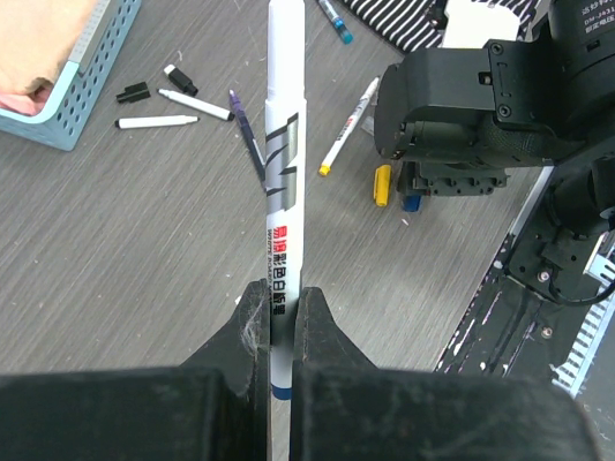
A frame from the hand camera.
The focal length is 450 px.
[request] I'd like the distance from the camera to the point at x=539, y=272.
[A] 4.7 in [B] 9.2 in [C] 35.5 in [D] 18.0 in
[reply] [D]
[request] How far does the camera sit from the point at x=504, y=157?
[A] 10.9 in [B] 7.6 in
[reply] [A]
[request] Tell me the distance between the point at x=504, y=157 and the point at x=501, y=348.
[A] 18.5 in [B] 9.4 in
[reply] [B]
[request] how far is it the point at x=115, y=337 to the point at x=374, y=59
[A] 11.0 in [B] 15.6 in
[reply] [B]
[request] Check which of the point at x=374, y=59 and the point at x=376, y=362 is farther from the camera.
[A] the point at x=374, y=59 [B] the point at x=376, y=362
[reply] [A]
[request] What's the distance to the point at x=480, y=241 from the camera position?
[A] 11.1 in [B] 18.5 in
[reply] [B]
